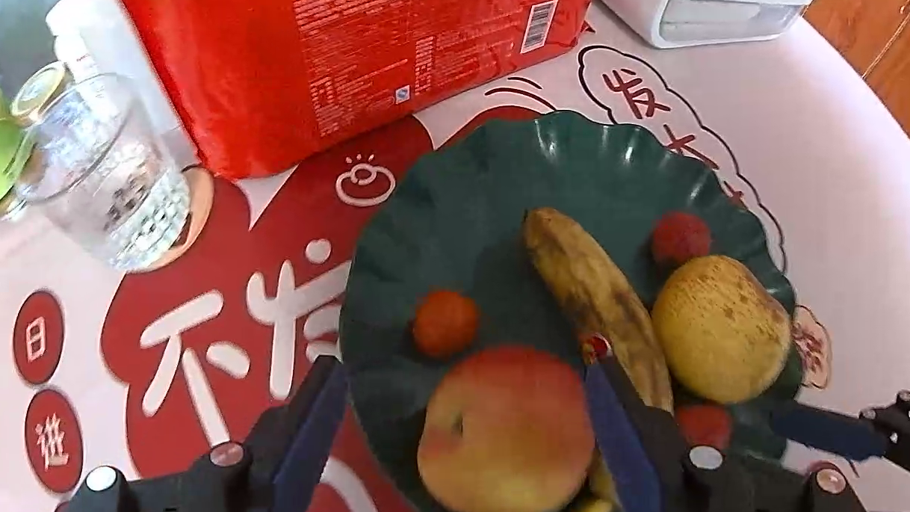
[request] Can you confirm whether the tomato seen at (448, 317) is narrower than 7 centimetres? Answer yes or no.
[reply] yes
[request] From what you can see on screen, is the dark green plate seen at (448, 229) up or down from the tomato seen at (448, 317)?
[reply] up
